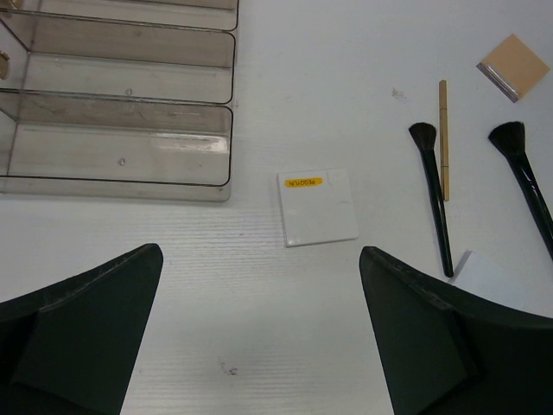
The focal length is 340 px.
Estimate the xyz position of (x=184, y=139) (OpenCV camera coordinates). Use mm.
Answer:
(-94, -77, 356)

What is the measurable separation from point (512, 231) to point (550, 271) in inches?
2.30

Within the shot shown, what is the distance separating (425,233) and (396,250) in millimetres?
40

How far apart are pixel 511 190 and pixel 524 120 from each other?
9.6 centimetres

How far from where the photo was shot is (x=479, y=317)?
0.07 meters

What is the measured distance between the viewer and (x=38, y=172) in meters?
0.33

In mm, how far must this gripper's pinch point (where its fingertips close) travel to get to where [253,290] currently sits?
192

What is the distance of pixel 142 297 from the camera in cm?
12.9

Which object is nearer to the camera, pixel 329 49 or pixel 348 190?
pixel 348 190

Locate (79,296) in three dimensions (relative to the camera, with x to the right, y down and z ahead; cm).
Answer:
(-5.1, 2.2, 8.7)

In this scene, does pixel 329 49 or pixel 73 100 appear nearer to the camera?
pixel 73 100

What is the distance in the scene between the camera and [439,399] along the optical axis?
81 millimetres

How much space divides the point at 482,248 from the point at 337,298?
175mm

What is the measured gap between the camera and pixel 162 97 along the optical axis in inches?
14.37

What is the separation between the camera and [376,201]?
36.6 cm

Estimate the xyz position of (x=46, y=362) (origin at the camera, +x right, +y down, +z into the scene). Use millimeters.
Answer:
(-51, 34, 75)

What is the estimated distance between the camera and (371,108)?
391mm

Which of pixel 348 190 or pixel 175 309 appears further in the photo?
pixel 348 190

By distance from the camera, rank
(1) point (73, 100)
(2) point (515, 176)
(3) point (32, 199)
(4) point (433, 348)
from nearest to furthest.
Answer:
(4) point (433, 348) < (1) point (73, 100) < (3) point (32, 199) < (2) point (515, 176)

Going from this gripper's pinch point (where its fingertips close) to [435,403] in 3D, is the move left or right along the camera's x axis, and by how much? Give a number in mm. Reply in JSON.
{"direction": "right", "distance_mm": 46}

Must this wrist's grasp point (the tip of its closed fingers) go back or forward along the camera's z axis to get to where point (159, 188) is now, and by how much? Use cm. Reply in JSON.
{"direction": "forward", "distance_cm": 15.4}

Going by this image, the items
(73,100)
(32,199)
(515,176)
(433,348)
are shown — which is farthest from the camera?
(515,176)

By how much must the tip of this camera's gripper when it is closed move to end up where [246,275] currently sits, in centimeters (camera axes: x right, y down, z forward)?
(-2.1, 4.5, 18.5)

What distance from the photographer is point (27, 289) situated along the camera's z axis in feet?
1.02

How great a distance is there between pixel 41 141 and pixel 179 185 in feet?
0.55

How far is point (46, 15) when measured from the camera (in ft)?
1.05

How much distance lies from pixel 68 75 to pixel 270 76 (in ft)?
0.72
